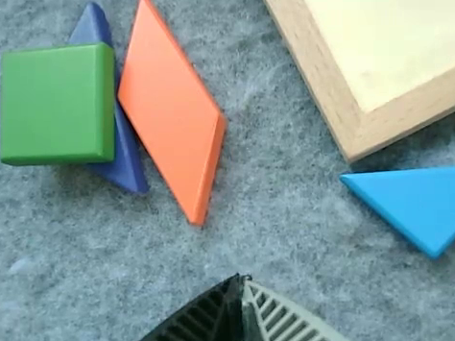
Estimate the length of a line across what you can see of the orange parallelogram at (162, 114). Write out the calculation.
True size ≈ 2.5 cm
Edge pixels: (135, 131), (205, 89)
Apparent size = √((205 − 135)² + (131 − 89)²) = 82 px
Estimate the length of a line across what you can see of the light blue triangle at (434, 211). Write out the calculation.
True size ≈ 2.3 cm
Edge pixels: (431, 167), (438, 255)
Apparent size = √((438 − 431)² + (255 − 167)²) = 88 px
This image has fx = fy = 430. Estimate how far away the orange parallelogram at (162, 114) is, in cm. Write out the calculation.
Distance = focal length × true size / apparent size = 430 × 2.5 / 82 = 13.1 cm
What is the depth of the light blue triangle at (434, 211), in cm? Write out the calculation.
Distance = focal length × true size / apparent size = 430 × 2.3 / 88 = 11.2 cm
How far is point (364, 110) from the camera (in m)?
0.122
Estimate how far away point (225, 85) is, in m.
0.134
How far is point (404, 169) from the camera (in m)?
0.123
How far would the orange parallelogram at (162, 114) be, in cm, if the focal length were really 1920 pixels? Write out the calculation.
Distance = focal length × true size / apparent size = 1920 × 2.5 / 82 = 58.5 cm
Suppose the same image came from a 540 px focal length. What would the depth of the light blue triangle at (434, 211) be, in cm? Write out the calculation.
Distance = focal length × true size / apparent size = 540 × 2.3 / 88 = 14.1 cm
